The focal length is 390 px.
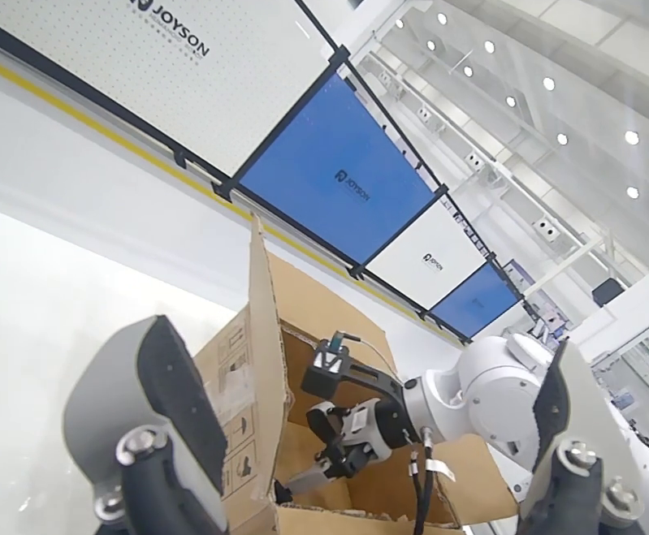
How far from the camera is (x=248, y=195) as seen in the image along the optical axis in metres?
2.783

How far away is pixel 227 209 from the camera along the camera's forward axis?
2.590 metres

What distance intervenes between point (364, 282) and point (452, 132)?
600.9 cm

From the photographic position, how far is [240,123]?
96.58 inches

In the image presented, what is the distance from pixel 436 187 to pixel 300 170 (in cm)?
121.0

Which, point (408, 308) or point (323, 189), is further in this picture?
point (408, 308)

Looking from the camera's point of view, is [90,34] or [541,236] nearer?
[90,34]

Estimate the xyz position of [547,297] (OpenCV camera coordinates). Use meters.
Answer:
(4.532, 0.571, 7.439)

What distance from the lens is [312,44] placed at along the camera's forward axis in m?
2.300

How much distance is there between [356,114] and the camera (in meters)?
2.662

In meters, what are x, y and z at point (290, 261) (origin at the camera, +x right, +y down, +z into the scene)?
(-0.232, -0.043, 2.804)

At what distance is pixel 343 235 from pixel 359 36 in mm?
7160

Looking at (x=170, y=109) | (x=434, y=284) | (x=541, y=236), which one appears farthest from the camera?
(x=541, y=236)

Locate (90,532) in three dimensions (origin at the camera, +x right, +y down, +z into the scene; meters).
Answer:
(-0.203, 0.225, 0.313)

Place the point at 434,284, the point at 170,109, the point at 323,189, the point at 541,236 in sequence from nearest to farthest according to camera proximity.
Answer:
the point at 170,109 → the point at 323,189 → the point at 434,284 → the point at 541,236

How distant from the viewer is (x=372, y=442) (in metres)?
0.375

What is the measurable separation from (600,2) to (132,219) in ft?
32.310

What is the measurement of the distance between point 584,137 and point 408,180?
7381 millimetres

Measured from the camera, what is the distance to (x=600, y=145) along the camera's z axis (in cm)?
787.4

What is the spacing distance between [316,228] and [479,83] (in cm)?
806.2

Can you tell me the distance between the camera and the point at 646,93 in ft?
23.775

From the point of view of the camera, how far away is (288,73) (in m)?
2.359
